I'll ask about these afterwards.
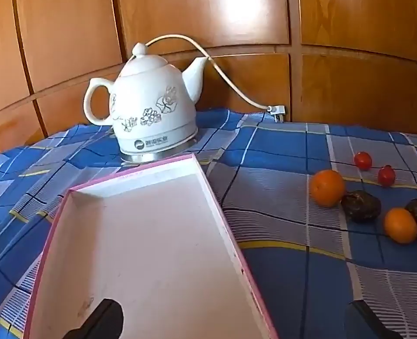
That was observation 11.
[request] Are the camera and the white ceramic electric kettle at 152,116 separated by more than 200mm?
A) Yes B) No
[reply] A
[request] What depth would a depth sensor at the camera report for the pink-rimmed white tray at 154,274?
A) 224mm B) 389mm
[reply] A
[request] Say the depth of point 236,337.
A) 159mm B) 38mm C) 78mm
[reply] A
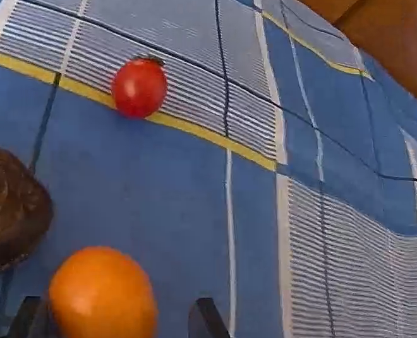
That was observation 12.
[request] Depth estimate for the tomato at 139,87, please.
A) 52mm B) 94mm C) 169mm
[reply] C
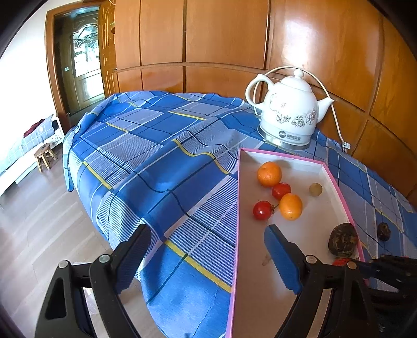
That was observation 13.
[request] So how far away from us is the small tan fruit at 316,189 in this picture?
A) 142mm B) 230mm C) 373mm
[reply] B
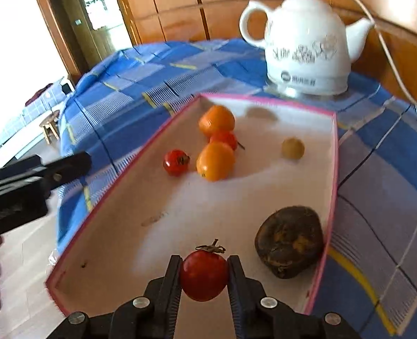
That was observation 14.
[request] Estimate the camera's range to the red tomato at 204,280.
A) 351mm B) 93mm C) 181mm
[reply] B
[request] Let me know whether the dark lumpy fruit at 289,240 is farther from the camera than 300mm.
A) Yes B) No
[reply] B
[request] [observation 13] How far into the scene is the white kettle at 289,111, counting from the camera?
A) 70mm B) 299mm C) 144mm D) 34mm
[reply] B
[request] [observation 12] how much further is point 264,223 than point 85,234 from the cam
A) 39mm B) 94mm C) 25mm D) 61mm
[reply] D
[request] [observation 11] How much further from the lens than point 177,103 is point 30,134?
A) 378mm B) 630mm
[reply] A
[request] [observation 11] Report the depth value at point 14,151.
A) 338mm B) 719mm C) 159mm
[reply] B
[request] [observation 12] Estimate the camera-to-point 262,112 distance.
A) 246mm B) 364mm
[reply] A
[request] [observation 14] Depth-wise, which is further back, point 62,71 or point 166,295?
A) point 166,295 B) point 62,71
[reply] B
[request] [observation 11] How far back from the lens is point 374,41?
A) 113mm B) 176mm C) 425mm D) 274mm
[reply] C
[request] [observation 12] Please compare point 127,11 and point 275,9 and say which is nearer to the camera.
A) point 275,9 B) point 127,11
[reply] B
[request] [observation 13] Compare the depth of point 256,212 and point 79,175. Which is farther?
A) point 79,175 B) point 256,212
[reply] A
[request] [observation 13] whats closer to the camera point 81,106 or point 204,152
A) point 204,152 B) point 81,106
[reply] A
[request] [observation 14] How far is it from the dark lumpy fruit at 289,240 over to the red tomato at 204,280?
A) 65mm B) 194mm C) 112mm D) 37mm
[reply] A
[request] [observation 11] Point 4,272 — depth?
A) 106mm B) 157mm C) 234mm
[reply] C
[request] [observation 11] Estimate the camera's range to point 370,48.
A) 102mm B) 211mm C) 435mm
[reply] C
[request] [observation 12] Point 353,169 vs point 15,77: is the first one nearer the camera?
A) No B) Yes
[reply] A
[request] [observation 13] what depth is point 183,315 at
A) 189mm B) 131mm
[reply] B
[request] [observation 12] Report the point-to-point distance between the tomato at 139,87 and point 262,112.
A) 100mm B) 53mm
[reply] A
